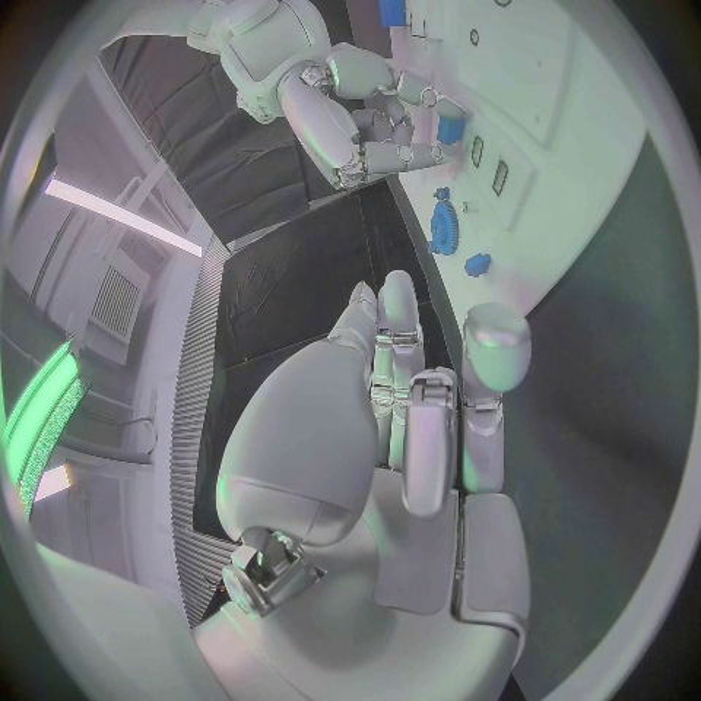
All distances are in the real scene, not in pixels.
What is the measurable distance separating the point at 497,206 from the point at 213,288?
6.216 ft

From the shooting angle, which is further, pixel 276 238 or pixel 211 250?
pixel 211 250

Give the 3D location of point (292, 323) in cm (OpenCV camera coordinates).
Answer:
(-29.7, -11.4, 97.9)

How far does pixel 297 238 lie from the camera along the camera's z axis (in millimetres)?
1156

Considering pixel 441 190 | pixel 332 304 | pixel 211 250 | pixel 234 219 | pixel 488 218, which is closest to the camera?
pixel 488 218

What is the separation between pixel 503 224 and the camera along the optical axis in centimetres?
12.2

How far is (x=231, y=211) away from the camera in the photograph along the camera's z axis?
3.643ft

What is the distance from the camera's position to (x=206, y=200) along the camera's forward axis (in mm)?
1003

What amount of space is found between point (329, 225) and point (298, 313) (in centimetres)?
49.7

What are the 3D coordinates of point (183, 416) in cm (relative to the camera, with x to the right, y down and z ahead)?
(-121.9, 38.1, 111.3)

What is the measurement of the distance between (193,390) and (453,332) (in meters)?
1.594

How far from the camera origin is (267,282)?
1.113 m

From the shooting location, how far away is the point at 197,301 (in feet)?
4.927

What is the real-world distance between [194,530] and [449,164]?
4.968 feet

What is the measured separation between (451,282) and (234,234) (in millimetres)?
1573

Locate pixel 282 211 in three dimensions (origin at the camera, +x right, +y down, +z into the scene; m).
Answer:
(-0.470, -0.773, 1.188)

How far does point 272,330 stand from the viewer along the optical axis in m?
1.002

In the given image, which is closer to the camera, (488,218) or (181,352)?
(488,218)

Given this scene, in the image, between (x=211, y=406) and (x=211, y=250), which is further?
(x=211, y=250)

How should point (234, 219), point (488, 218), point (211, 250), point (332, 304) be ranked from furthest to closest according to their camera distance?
point (211, 250) > point (234, 219) > point (332, 304) > point (488, 218)

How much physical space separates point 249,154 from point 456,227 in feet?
4.154

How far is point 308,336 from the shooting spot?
3.045ft

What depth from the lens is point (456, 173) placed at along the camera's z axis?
17.7cm
